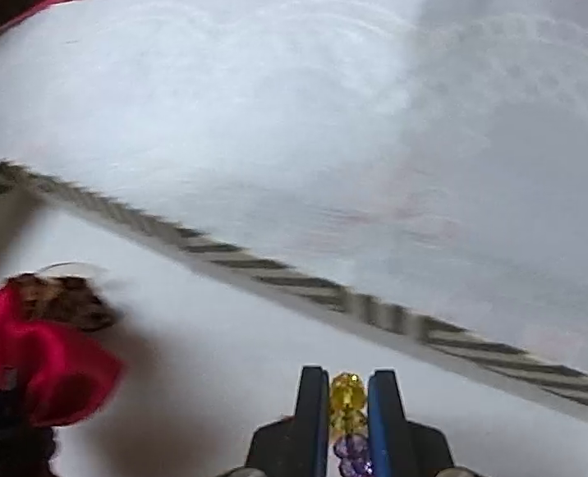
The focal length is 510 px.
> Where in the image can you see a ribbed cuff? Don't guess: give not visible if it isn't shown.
not visible
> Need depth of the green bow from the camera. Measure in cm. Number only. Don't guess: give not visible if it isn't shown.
not visible
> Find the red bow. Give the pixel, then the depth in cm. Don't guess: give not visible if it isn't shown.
(34,359), 15.2 centimetres
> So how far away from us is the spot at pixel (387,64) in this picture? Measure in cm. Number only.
19.7
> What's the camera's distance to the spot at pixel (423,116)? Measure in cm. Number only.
18.8
